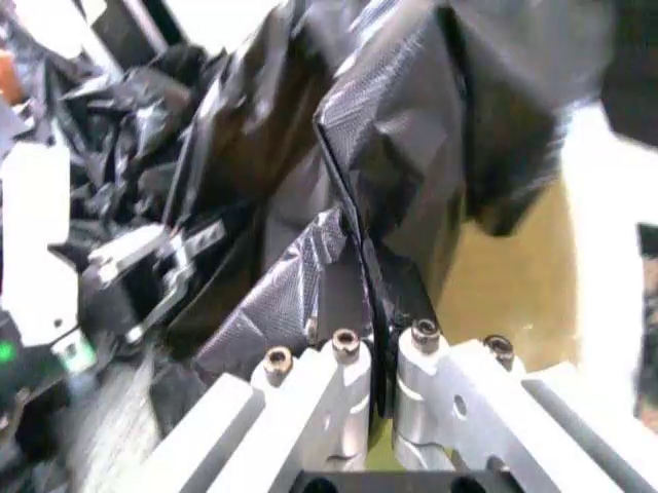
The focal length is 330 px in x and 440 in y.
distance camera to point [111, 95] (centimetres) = 68.6
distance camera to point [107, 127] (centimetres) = 70.4
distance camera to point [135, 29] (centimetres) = 93.1
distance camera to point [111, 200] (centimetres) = 70.6
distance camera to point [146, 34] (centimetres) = 95.8
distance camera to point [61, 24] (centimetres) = 79.7
